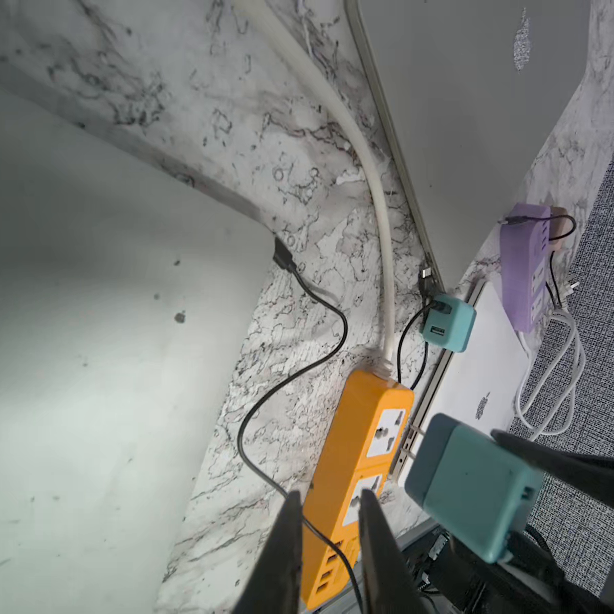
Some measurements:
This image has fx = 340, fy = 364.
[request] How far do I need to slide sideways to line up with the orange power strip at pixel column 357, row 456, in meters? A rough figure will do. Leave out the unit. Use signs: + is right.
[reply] +0.02
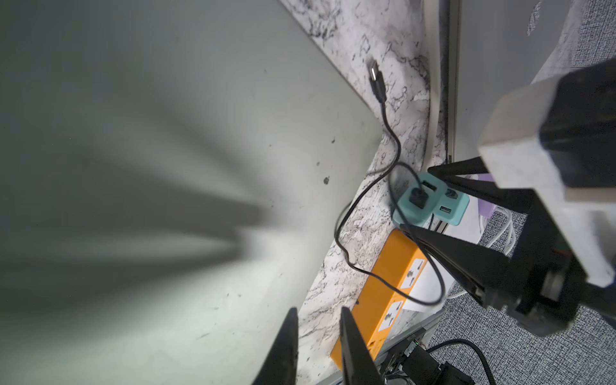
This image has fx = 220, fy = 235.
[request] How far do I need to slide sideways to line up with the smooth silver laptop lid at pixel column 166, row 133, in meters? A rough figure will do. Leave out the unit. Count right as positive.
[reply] -0.05
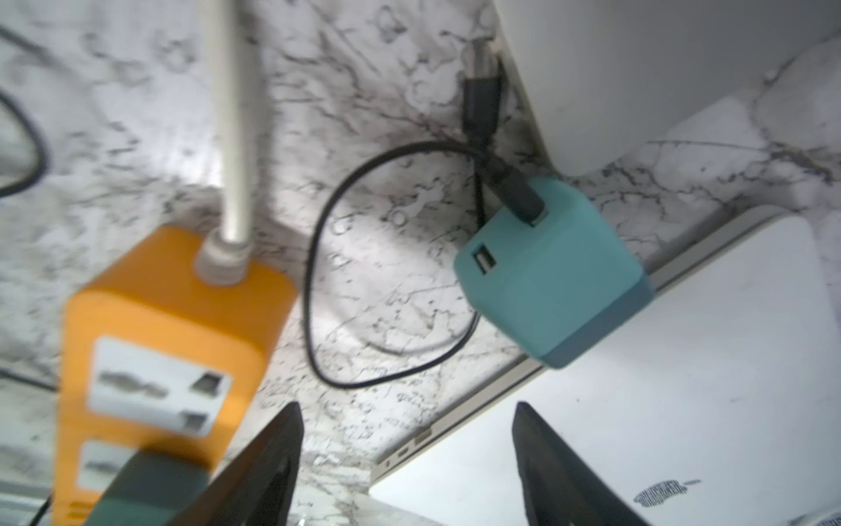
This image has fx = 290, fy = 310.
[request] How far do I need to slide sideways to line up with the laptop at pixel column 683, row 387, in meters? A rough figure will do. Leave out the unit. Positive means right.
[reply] +0.12
